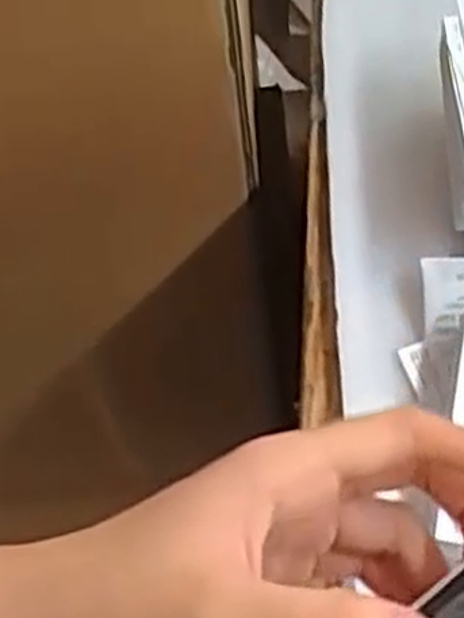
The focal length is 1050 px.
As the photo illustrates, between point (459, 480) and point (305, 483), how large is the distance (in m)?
0.049

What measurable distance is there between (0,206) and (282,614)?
1.167 ft

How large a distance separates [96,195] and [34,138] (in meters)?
0.051

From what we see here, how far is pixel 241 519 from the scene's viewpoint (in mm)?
279

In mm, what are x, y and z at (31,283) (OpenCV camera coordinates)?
(-113, -15, 611)

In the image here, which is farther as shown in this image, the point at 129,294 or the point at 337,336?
the point at 129,294

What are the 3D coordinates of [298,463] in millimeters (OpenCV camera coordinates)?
(18, 41, 286)

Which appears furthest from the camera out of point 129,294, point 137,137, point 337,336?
point 129,294

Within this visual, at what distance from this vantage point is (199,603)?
0.868 ft

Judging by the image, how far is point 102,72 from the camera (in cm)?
49.3

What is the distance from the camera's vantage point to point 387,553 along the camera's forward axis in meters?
0.318

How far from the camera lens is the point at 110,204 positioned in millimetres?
572

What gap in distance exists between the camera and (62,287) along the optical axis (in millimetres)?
621

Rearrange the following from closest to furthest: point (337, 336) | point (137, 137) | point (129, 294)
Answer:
point (337, 336) → point (137, 137) → point (129, 294)

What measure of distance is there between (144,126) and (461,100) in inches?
6.24

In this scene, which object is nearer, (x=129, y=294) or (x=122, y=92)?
(x=122, y=92)

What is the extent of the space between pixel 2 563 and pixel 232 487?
68 millimetres

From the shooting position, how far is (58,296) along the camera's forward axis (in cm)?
62.7

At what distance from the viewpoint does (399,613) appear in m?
0.259

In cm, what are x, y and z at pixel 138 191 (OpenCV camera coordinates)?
(-5.0, -6.3, 56.4)

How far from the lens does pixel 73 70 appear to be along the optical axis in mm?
494

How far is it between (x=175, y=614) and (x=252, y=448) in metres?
0.049
